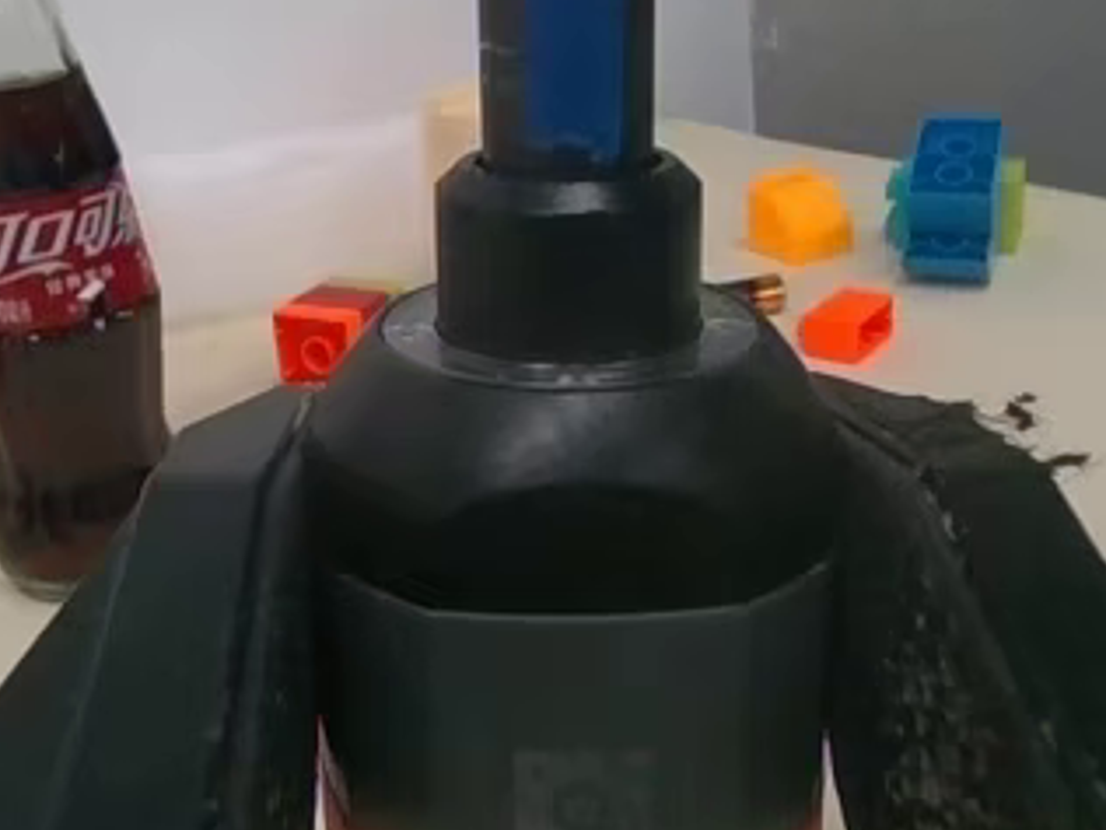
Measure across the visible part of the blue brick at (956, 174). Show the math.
Real span ≈ 3.1 cm
Endpoints: (912, 172), (999, 177)
Span in pixels = √((999 - 912)² + (177 - 172)²) = 87 px
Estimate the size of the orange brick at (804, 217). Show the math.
Real span ≈ 3.9 cm
Endpoints: (750, 217), (848, 217)
Span in pixels = 848 - 750 = 98 px
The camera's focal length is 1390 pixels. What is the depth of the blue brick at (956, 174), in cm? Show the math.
Depth = focal length · real span / span in pixels = 1390 · 3.1 / 87 = 49.5 cm
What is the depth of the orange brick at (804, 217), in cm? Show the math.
Depth = focal length · real span / span in pixels = 1390 · 3.9 / 98 = 55.3 cm
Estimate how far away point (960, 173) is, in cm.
51.8
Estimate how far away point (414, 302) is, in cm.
9.3
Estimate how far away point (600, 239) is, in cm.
7.8
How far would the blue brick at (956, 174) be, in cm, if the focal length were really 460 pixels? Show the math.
Depth = focal length · real span / span in pixels = 460 · 3.1 / 87 = 16.4 cm
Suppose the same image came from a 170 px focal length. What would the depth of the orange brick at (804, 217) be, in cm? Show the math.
Depth = focal length · real span / span in pixels = 170 · 3.9 / 98 = 6.8 cm
